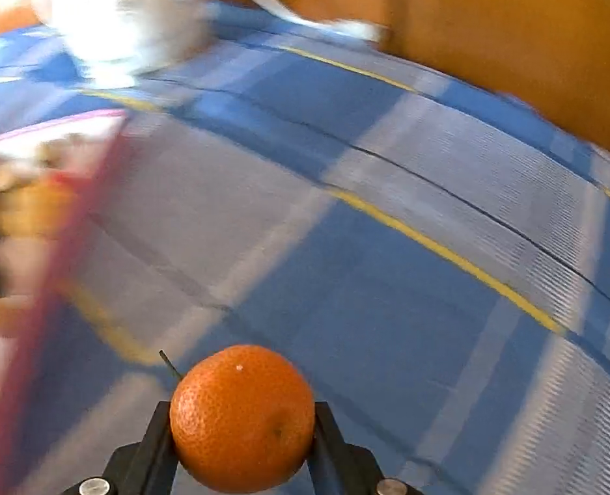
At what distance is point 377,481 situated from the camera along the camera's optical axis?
3.09 inches

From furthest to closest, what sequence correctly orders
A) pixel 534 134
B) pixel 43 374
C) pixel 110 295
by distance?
pixel 534 134, pixel 110 295, pixel 43 374

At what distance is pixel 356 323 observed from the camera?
20.5cm

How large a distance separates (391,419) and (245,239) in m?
0.13

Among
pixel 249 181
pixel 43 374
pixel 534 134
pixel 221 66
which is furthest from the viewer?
pixel 221 66

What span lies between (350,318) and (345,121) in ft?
0.56

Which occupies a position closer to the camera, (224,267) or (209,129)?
(224,267)

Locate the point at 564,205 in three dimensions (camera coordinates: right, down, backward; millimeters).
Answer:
(197, -38, -256)

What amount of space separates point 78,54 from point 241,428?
45.3 cm

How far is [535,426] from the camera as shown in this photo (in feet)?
0.55

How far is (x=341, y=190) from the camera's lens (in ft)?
0.86

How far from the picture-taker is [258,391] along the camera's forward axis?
0.09 m

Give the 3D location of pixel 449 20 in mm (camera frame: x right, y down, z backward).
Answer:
(155, -236, -346)

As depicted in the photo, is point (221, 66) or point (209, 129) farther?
point (221, 66)

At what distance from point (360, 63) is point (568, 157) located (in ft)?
0.70

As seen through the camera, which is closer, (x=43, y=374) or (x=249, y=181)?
(x=43, y=374)

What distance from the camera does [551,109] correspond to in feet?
1.11

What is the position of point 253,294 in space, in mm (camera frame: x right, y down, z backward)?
(-28, 25, -215)

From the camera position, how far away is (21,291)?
0.21 meters

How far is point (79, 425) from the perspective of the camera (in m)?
0.16

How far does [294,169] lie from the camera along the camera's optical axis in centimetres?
27.4

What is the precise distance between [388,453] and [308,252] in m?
0.12

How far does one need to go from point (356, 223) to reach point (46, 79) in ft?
1.52
